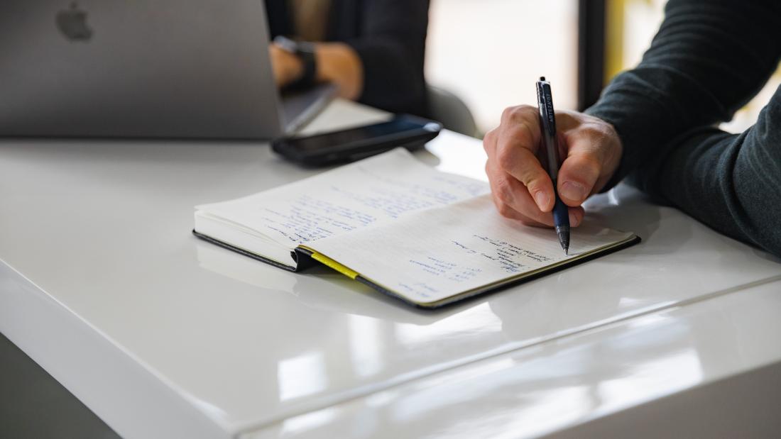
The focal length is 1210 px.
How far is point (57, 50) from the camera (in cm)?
112.5
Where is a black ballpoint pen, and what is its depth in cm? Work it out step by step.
Pixel: (552, 159)
Opposite edges: (541, 76), (566, 254)
Apparent size = √((566 - 541)² + (254 - 76)²) = 180 px
Actual size ≈ 12.5 cm
Depth = focal length · actual size / apparent size = 1210 · 12.5 / 180 = 84.0 cm
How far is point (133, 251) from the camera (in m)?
0.842
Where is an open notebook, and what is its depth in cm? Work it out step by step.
Pixel: (397, 232)
Opposite edges: (197, 210), (634, 242)
Apparent size = √((634 - 197)² + (242 - 210)²) = 438 px
Actual size ≈ 30.3 cm
Depth = focal length · actual size / apparent size = 1210 · 30.3 / 438 = 83.7 cm
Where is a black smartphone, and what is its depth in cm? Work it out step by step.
Pixel: (358, 141)
Opposite edges: (275, 152), (441, 127)
Apparent size = √((441 - 275)² + (152 - 127)²) = 168 px
Actual size ≈ 15.1 cm
Depth = focal length · actual size / apparent size = 1210 · 15.1 / 168 = 108.8 cm
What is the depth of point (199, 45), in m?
1.116
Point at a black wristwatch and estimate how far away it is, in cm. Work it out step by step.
Pixel: (304, 57)
Opposite edges: (289, 38), (312, 85)
Apparent size = √((312 - 289)² + (85 - 38)²) = 52 px
Actual size ≈ 6.3 cm
Depth = focal length · actual size / apparent size = 1210 · 6.3 / 52 = 146.6 cm
